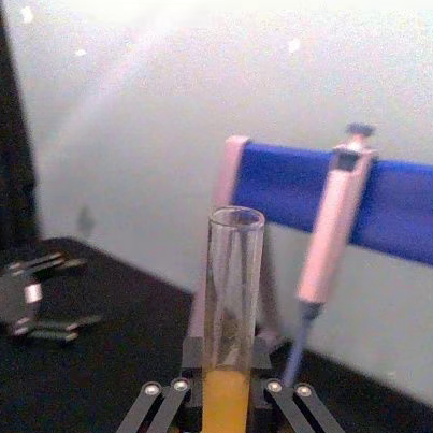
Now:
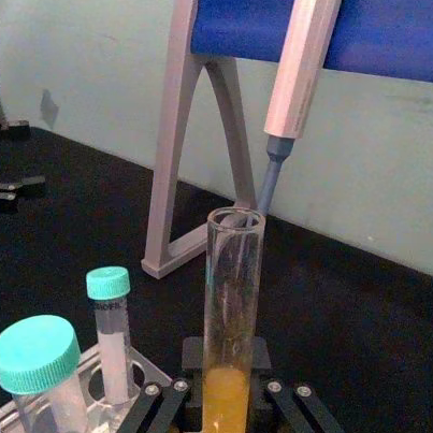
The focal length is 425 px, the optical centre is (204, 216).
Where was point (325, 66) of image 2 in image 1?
[350, 242]
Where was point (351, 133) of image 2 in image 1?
[370, 278]
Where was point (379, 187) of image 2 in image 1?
[398, 328]
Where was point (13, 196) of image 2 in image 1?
[72, 335]
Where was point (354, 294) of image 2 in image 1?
out of view
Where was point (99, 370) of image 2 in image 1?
out of view
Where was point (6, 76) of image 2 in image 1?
[49, 191]
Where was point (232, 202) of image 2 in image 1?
[258, 328]
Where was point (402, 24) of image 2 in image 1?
[413, 219]
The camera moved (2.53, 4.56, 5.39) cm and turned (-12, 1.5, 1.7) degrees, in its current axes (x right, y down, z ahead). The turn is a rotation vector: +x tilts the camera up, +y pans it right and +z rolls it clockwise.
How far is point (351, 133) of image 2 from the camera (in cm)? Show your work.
Same point in image 1: (370, 278)
Lens distortion: small
Without the rotation = (370, 278) rotated by (12, -1.5, -1.7) degrees = (357, 184)
Shift in y = 184 - 133 = 51 px
Pixels from centre = 184 - 216 = -32 px
Depth = (focal length · move down - pixels from centre · move ahead) / shift = (425 · 4.56 - (-32) · 5.39) / 51 = (1938 - (-172.48)) / 51 = 2110.48 / 51 = 41.4 cm
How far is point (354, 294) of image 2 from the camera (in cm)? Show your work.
Same point in image 1: out of view, so can't triangulate
Estimated depth ≈ 38.3 cm
